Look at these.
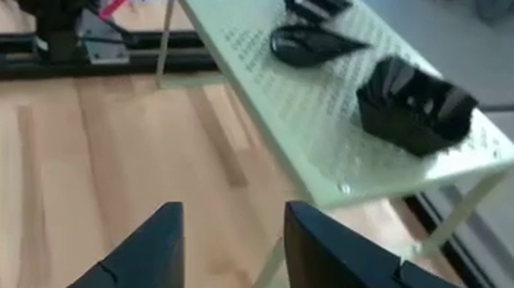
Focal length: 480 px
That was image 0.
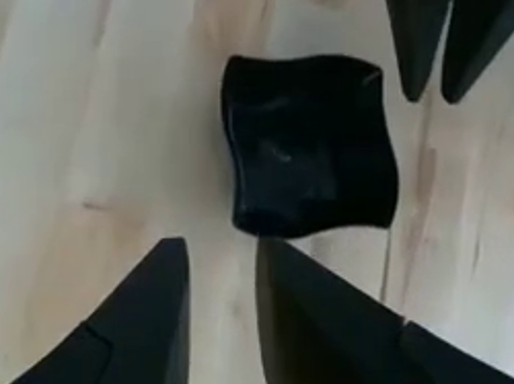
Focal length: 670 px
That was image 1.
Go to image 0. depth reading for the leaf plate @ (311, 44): 445 millimeters
